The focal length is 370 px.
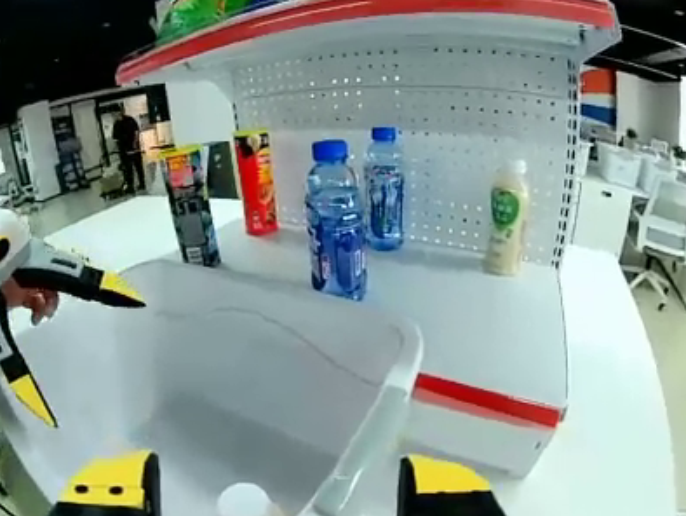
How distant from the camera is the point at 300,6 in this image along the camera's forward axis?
0.32 metres

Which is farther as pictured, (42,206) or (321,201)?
(42,206)

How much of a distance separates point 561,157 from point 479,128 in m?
0.15

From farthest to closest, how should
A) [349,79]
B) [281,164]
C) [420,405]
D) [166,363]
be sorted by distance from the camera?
[281,164]
[349,79]
[166,363]
[420,405]

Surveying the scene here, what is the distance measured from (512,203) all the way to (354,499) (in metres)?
0.46

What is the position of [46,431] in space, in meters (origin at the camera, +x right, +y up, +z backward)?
(-0.369, -0.220, -0.312)

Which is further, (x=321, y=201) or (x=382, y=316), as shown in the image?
(x=321, y=201)

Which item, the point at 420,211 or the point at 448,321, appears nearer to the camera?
the point at 448,321

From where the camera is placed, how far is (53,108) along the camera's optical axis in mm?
4775

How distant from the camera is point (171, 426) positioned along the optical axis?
0.47 meters

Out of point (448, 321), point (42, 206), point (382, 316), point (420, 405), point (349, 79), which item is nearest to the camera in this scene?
point (382, 316)

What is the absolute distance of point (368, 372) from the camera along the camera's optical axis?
1.191 ft

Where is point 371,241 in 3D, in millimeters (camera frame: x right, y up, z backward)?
(50, 29, -630)

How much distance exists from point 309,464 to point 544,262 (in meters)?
0.51

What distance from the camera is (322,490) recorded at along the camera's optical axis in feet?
0.58

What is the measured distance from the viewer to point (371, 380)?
1.191 feet

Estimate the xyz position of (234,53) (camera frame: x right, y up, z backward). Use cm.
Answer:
(-17.0, 35.3, -53.6)

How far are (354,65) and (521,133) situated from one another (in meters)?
0.32

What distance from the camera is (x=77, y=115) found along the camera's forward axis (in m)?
5.18

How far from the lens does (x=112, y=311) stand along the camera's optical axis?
0.43 m

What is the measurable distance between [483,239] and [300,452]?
18.41 inches

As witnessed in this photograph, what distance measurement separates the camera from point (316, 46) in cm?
58.1

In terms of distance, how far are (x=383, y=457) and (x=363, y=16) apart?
369 mm
